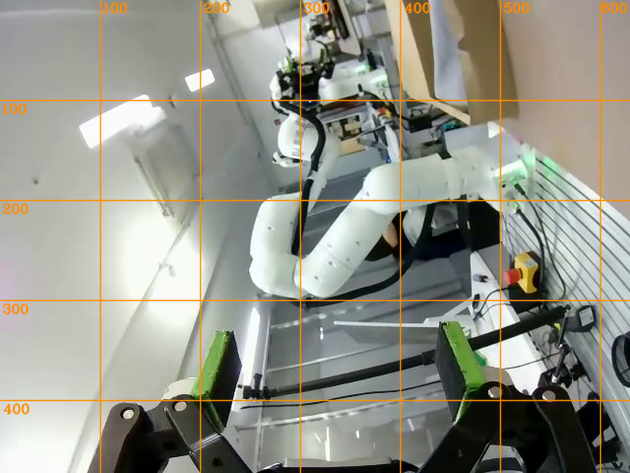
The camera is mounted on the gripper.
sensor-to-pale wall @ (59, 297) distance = 150 cm
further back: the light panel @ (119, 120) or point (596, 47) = The light panel @ (119, 120)
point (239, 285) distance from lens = 365 cm
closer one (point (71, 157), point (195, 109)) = Point (71, 157)
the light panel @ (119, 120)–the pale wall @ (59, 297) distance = 146 cm
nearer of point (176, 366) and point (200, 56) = Point (176, 366)
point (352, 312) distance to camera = 369 cm
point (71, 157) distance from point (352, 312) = 295 cm
